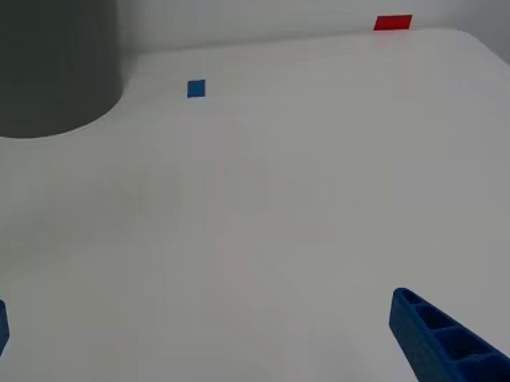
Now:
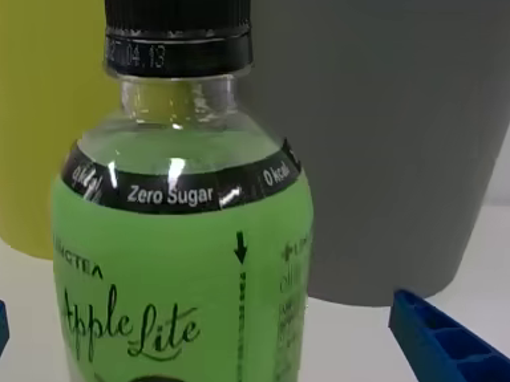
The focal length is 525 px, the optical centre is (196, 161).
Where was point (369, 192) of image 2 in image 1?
[18, 62]
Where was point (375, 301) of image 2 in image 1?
[51, 131]
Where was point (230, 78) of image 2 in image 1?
out of view
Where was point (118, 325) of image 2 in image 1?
out of view
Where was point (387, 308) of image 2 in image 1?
[62, 133]
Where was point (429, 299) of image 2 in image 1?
[93, 122]
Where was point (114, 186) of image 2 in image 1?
out of view
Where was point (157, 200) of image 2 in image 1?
out of view
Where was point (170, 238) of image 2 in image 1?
out of view
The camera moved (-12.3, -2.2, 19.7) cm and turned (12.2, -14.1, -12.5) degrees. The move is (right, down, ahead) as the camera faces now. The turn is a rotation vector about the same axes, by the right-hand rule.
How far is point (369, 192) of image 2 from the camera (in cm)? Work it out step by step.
Same point in image 1: (18, 62)
Lens distortion: small
With the camera's turn undone = (18, 62) rotated by (-12.2, 14.1, 12.5) degrees = (167, 156)
Disparity in x = 167 − 369 = -202 px
Pixels from centre = 167 − 196 = -29 px
Depth = (focal length × move right − pixels from centre × move ahead) ÷ disparity = (525 × (-12.3) − (-29) × 19.7) ÷ (-202) = (-6457.5 − (-571.3)) ÷ (-202) = -5886.2 ÷ (-202) = 29.1 cm
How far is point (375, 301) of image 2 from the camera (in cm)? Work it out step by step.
Same point in image 1: (51, 131)
Lens distortion: small
With the camera's turn undone = (51, 131) rotated by (-12.2, 14.1, 12.5) degrees = (180, 226)
Disparity in x = 180 − 375 = -195 px
Pixels from centre = 180 − 196 = -16 px
Depth = (focal length × move right − pixels from centre × move ahead) ÷ disparity = (525 × (-12.3) − (-16) × 19.7) ÷ (-195) = (-6457.5 − (-315.2)) ÷ (-195) = -6142.3 ÷ (-195) = 31.5 cm
